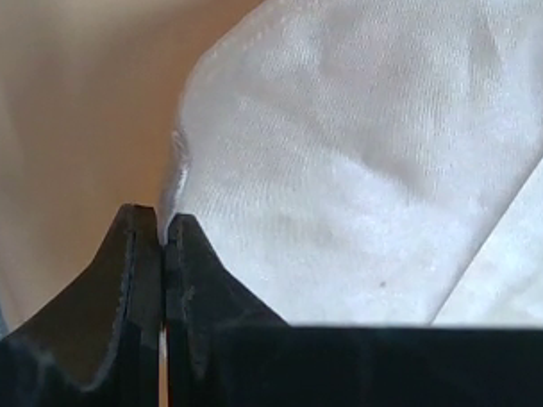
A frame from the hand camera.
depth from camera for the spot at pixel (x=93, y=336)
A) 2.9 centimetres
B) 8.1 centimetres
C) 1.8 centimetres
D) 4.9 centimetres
B)
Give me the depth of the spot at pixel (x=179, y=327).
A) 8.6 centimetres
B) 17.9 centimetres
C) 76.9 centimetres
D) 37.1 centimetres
A)
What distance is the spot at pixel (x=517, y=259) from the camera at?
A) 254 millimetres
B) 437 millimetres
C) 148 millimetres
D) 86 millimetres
A)
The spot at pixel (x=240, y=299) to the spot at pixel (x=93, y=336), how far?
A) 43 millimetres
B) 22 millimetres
B)
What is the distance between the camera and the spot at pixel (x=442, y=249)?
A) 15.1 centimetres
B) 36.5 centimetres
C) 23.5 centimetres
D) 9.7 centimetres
C)
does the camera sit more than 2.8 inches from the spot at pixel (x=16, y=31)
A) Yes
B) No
A)
